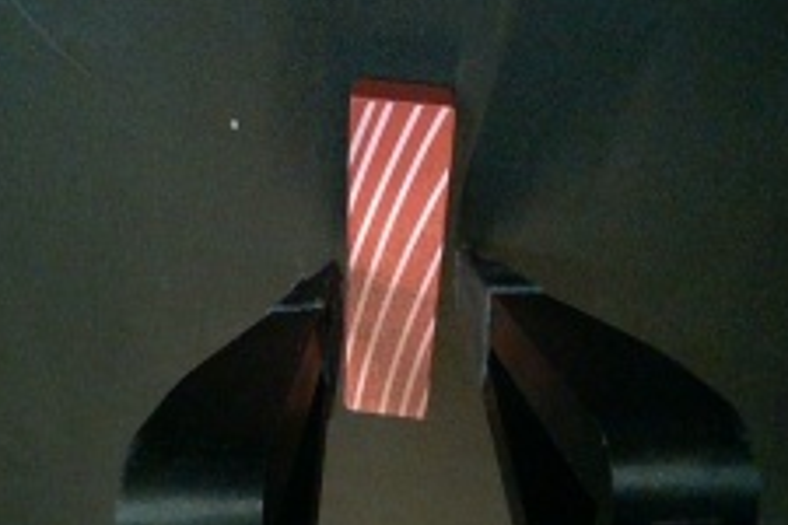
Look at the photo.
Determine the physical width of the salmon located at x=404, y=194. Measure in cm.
Approximately 2.2 centimetres.
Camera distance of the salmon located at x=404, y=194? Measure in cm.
Approximately 12.6 centimetres.
